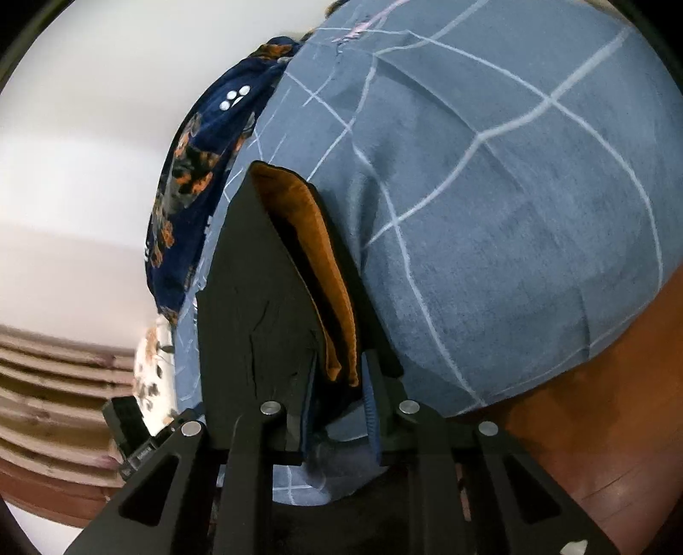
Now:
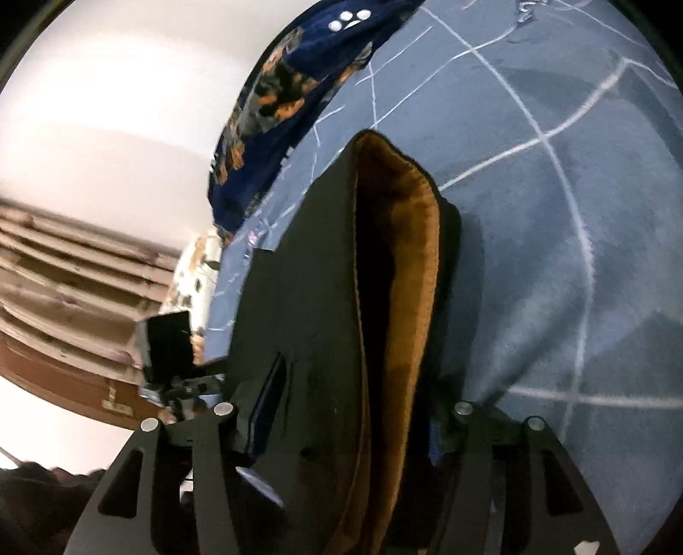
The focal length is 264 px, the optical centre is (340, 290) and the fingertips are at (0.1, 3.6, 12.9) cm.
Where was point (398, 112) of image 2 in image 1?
[276, 155]
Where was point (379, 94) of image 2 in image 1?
[264, 149]
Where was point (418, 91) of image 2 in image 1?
[286, 136]
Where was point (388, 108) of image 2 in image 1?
[270, 156]
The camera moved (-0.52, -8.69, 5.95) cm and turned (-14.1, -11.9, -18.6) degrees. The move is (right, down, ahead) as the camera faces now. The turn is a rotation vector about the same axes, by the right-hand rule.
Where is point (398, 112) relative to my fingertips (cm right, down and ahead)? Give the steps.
In image 1: (276, 155)
Lens distortion: too large to triangulate
Depth by eye ≈ 18.0 cm
Right of the camera ≈ 4.9 cm
Down from the camera ≈ -14.9 cm
From the fingertips = (right, down, depth) - fingertips = (4.9, -14.9, 18.0) - (0.1, 3.6, 12.9) = (4.8, -18.5, 5.1) cm
Is that point where the fingertips would close? no
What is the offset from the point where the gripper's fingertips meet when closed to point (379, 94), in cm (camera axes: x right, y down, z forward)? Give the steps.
In image 1: (264, 149)
Lens distortion: too large to triangulate
Depth by eye ≈ 21.7 cm
Right of the camera ≈ 4.1 cm
Down from the camera ≈ -20.6 cm
From the fingertips = (right, down, depth) - fingertips = (4.1, -20.6, 21.7) - (0.1, 3.6, 12.9) = (4.0, -24.2, 8.8) cm
Is that point where the fingertips would close? no
